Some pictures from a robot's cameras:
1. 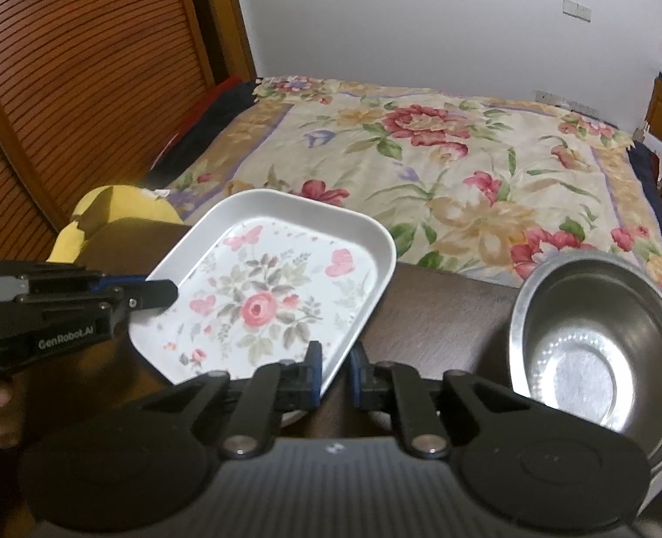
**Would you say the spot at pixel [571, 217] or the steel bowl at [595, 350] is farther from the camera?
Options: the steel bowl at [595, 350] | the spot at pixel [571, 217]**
the spot at pixel [571, 217]

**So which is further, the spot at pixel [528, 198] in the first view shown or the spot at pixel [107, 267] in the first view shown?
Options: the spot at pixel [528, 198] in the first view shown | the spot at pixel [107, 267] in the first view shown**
the spot at pixel [528, 198] in the first view shown

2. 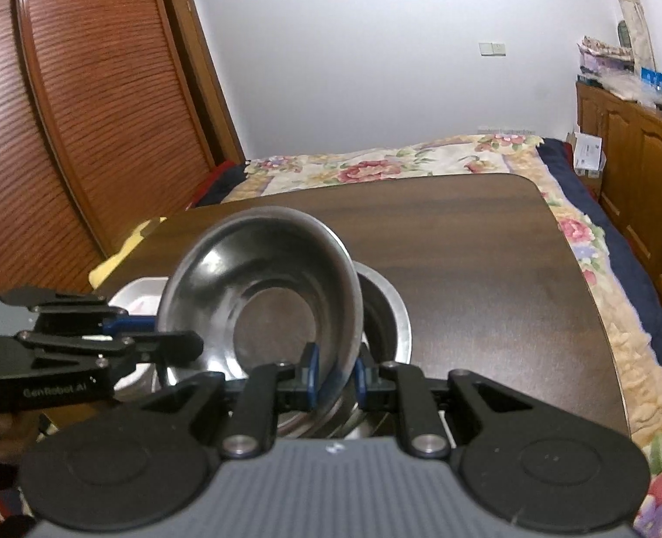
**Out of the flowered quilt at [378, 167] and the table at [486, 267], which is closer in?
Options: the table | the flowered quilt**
the table

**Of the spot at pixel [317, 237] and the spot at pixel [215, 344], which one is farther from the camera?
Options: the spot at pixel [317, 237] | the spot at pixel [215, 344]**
the spot at pixel [215, 344]

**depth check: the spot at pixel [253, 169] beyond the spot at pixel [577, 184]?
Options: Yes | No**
Yes

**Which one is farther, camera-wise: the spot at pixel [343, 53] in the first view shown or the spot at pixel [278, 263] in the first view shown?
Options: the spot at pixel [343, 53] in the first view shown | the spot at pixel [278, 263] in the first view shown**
the spot at pixel [343, 53] in the first view shown

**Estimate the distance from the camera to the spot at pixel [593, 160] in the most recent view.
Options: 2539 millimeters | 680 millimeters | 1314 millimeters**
1314 millimeters

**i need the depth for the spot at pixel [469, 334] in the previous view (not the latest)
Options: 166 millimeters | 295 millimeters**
166 millimeters

